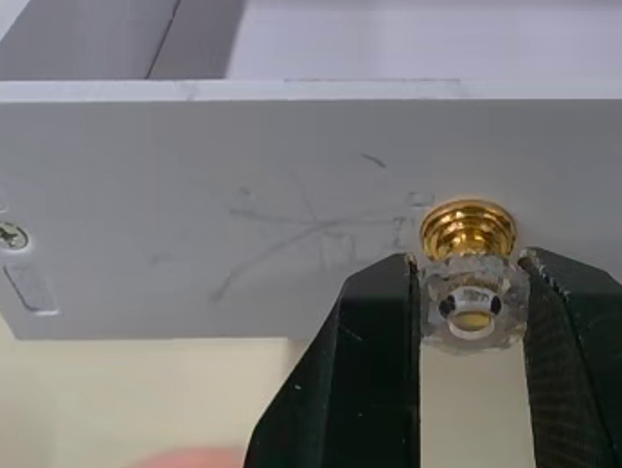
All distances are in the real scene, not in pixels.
Measured point to point, the spot at pixel (9,461) and the spot at pixel (390,121) are 14.4 cm apart.
From the look of it, the spot at pixel (380,51) is 17.0 cm from the camera.
The range from the camera to the spot at pixel (139,65) is 16.2 cm.
For the spot at pixel (9,461) versus the spot at pixel (198,126), the deeper object is the spot at pixel (9,461).
The spot at pixel (18,153) is at a depth of 9.8 cm.
The camera is separated from the spot at pixel (101,89) by 9.3 cm.
The spot at pixel (390,121) sits 8.9 cm from the camera.
